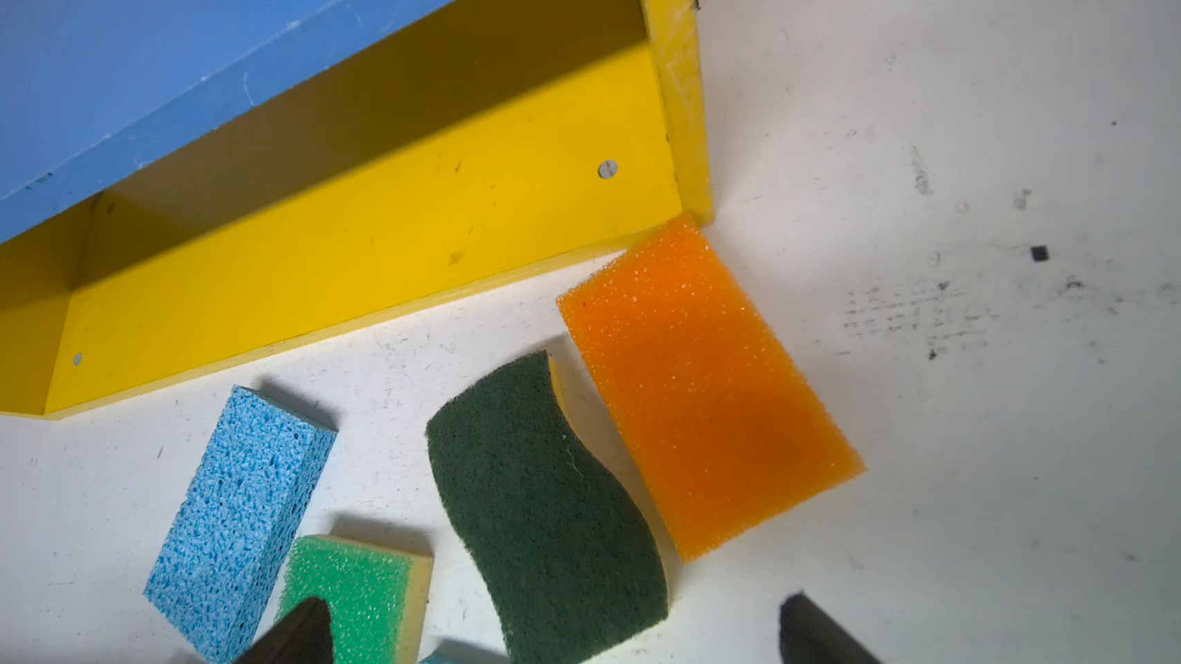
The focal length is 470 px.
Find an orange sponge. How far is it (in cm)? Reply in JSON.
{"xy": [730, 434], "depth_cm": 17.0}
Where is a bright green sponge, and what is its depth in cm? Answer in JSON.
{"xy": [372, 582], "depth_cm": 20.7}
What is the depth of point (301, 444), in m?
0.25
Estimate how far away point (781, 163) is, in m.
0.21
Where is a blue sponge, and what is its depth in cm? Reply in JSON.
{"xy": [256, 476], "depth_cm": 25.5}
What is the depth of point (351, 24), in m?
0.11
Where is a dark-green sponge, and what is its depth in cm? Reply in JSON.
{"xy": [546, 520], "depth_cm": 18.1}
